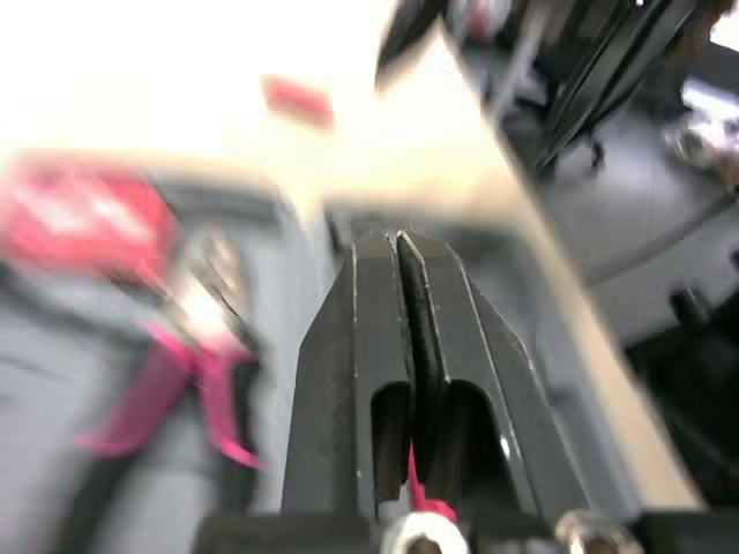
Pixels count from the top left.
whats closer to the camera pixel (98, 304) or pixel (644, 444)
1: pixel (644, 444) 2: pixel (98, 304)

2

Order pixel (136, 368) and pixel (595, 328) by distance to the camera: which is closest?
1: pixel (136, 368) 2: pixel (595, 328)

1

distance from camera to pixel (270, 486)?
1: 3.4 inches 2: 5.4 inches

2

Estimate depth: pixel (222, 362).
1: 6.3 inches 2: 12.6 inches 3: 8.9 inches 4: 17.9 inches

1

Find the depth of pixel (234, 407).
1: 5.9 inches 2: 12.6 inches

1

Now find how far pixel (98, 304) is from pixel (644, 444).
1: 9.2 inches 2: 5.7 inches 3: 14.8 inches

1

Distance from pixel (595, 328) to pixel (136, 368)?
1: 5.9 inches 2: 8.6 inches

2

